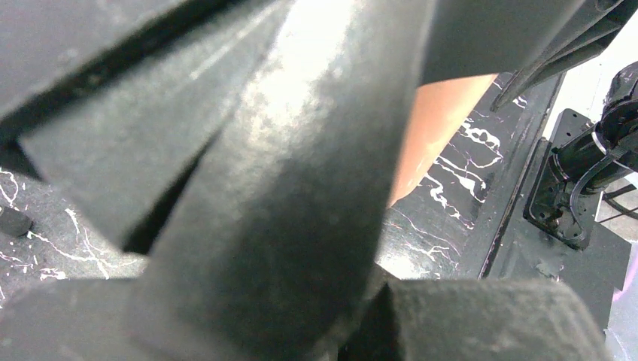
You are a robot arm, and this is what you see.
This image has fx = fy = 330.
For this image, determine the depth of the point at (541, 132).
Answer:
425 mm
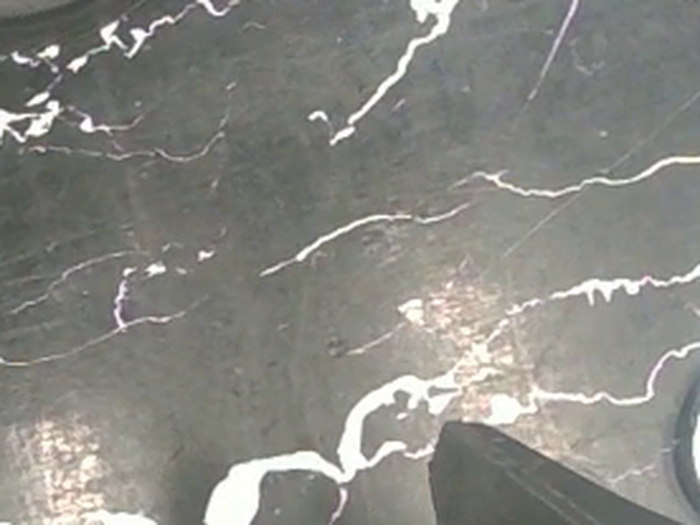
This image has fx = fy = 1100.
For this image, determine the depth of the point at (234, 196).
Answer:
289 mm
